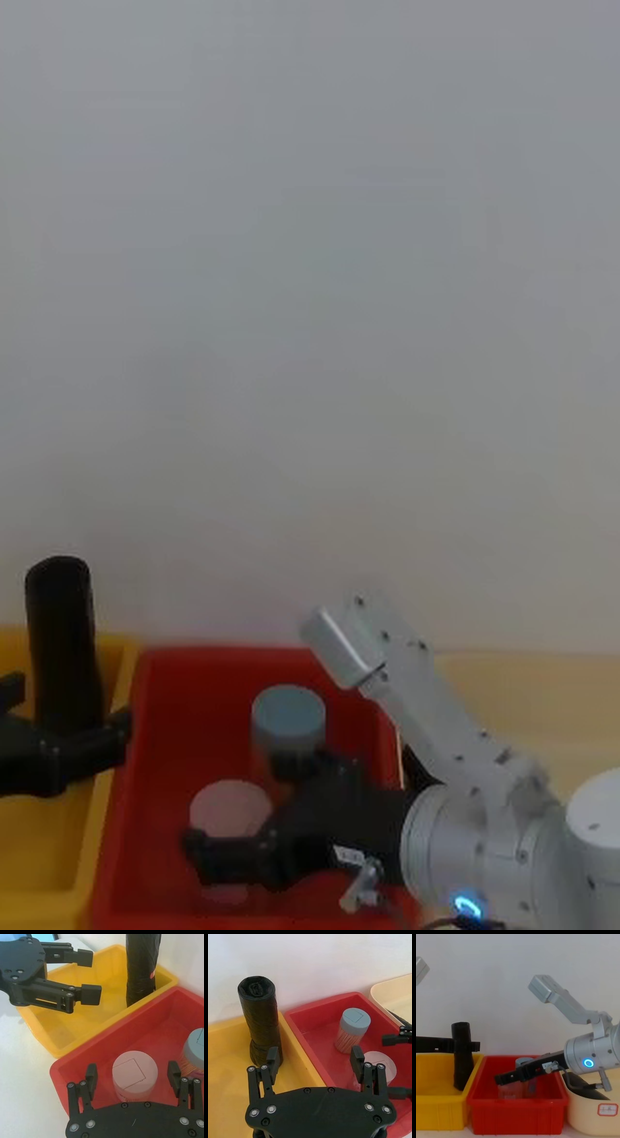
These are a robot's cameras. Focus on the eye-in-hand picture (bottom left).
Give me the width of the pink-lidded jar seen at (x=134, y=1074), please. (in centimeters) Roughly is fine. Spell it out.
five centimetres
Can you measure the pink-lidded jar seen at (x=134, y=1074) to the red bin seen at (x=74, y=1061)? (in centimeters) Roughly is fine. Spell it out.
eight centimetres
Do you think the red bin seen at (x=74, y=1061) or the pink-lidded jar seen at (x=134, y=1074) is closer to the camera?
the pink-lidded jar
